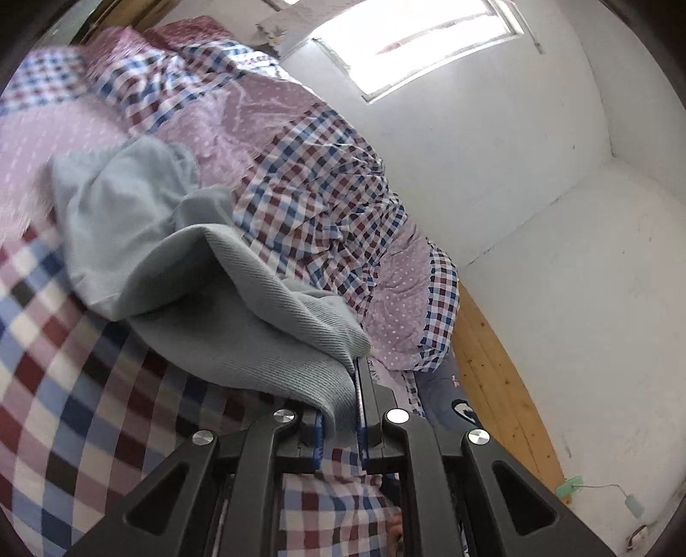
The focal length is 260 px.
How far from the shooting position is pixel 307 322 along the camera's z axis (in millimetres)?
96

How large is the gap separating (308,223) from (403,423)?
613 mm

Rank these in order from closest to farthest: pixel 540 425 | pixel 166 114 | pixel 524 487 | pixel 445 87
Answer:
1. pixel 524 487
2. pixel 166 114
3. pixel 540 425
4. pixel 445 87

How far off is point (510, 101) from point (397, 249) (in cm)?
116.8

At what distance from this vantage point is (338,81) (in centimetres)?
87.6

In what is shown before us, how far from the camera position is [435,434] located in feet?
0.216

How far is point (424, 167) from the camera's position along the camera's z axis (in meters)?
1.174

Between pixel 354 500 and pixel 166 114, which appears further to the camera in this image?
pixel 166 114

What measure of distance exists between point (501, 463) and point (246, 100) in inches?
29.97

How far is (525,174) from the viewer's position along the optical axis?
1.206 m

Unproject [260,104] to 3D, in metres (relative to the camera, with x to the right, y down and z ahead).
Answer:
(-0.202, -0.500, 0.527)

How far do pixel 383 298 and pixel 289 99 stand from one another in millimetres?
688

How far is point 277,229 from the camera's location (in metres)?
0.562

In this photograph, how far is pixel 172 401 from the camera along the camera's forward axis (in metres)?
0.182

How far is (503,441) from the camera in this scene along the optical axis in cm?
82.7

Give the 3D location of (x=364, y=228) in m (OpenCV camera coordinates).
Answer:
(0.084, -0.225, 0.842)

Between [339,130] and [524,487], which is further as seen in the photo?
[339,130]
